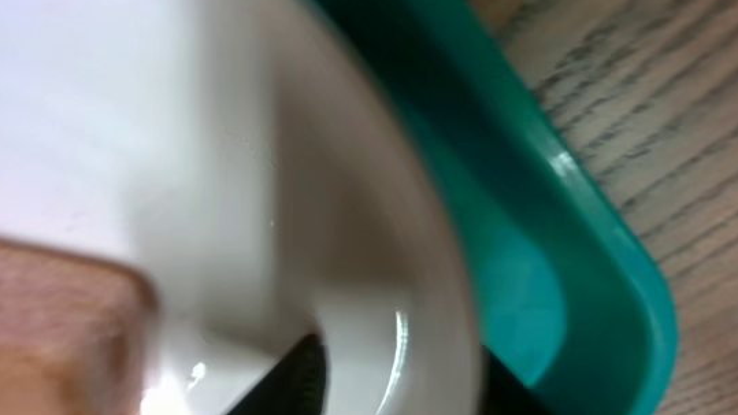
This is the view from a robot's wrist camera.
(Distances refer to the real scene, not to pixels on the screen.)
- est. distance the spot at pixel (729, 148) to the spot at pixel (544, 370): 5.9 cm.
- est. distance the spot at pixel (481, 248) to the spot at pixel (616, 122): 3.3 cm.
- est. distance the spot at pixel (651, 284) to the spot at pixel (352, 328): 5.3 cm.
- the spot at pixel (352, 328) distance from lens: 8.9 cm.
